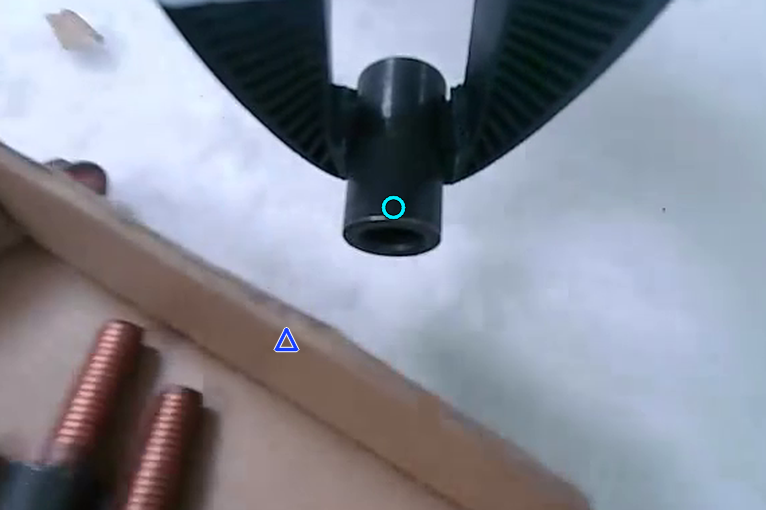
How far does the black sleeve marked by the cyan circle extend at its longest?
41mm
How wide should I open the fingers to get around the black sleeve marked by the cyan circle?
19mm
